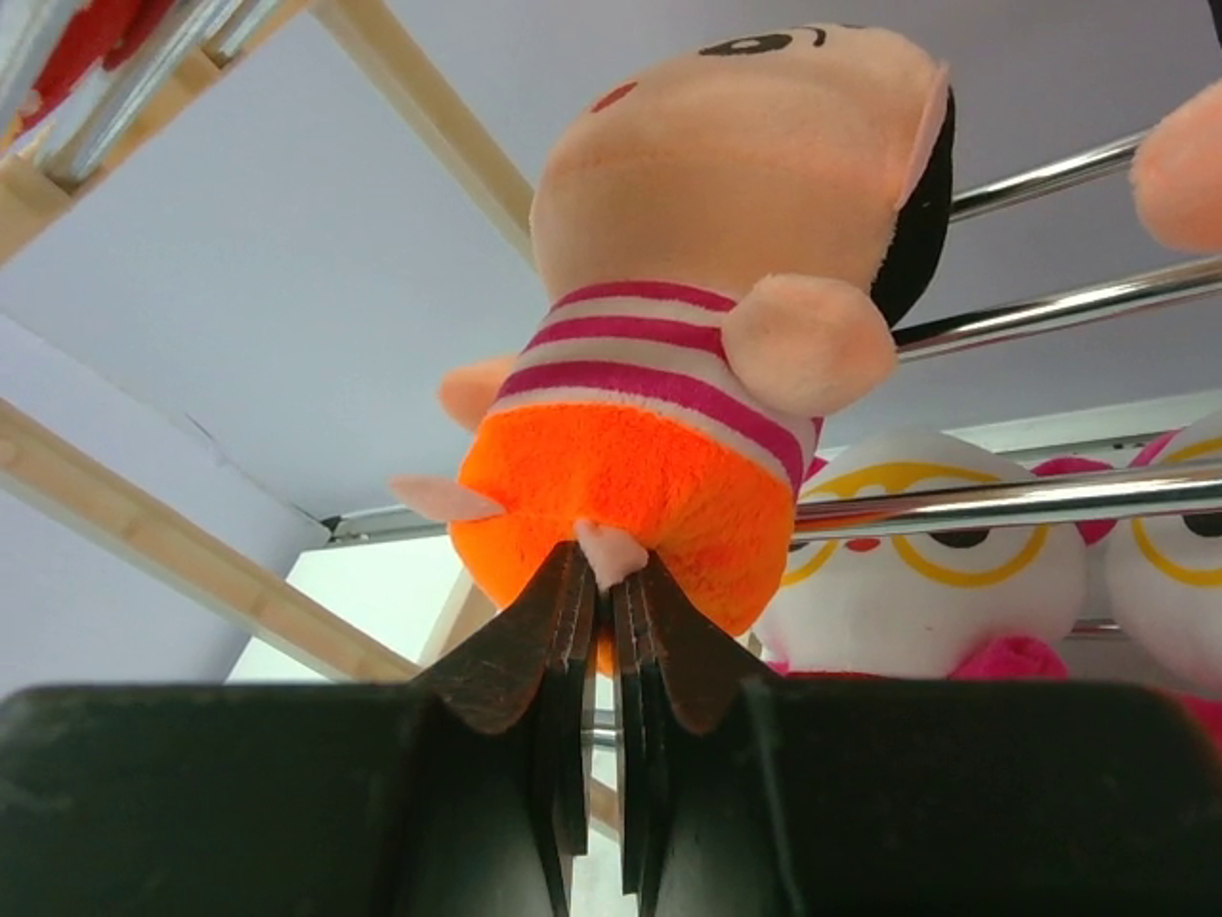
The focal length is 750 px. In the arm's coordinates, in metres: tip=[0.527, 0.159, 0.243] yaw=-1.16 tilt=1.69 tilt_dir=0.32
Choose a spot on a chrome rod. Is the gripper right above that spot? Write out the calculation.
Chrome rod: pixel (1190, 281)
Going straight down, the gripper lands at: (592, 550)
Error right in the picture: about 0.127 m
Error up in the picture: about 0.049 m
Picture right, in the arm's axes = (cos(yaw), sin(yaw)) = (cos(-1.16), sin(-1.16)) = (0.399, -0.917)
Picture up, in the arm's axes = (-sin(yaw), cos(yaw)) = (0.917, 0.399)
Move = error right * picture right + error up * picture up = 0.127 * (0.399, -0.917) + 0.049 * (0.917, 0.399) = (0.096, -0.097) m
Target = tip + move = (0.527, 0.159) + (0.096, -0.097) = (0.623, 0.062) m
Length of the move = sqrt(0.096^2 + (-0.097)^2) = 0.136 m
Lined up (within 0.02 m)? 0.136 >= 0.02, so no
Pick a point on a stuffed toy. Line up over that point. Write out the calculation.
Stuffed toy: pixel (739, 214)
Going straight down, the gripper lands at: (592, 550)
Error right in the picture: about 0.052 m
Error up in the picture: about 0.055 m
Picture right, in the arm's axes = (cos(yaw), sin(yaw)) = (cos(-1.16), sin(-1.16)) = (0.399, -0.917)
Picture up, in the arm's axes = (-sin(yaw), cos(yaw)) = (0.917, 0.399)
Move = error right * picture right + error up * picture up = 0.052 * (0.399, -0.917) + 0.055 * (0.917, 0.399) = (0.071, -0.026) m
Target = tip + move = (0.527, 0.159) + (0.071, -0.026) = (0.598, 0.133) m
Length of the move = sqrt(0.071^2 + (-0.026)^2) = 0.076 m
Lined up before the move (within 0.02 m)? 0.076 >= 0.02, so no
